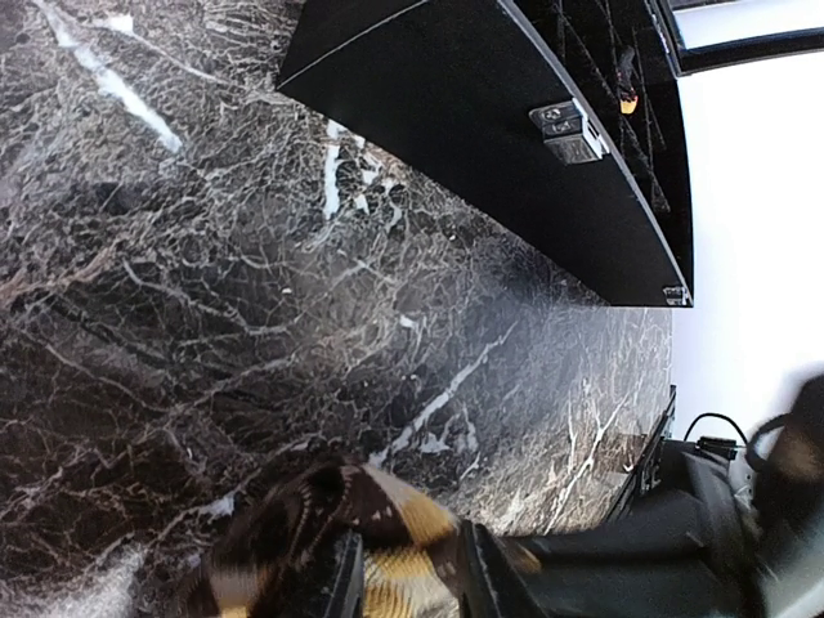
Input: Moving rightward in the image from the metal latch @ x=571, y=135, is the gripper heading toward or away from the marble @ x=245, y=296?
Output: Away from
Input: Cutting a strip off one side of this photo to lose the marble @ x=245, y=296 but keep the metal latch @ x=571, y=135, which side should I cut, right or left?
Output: Left
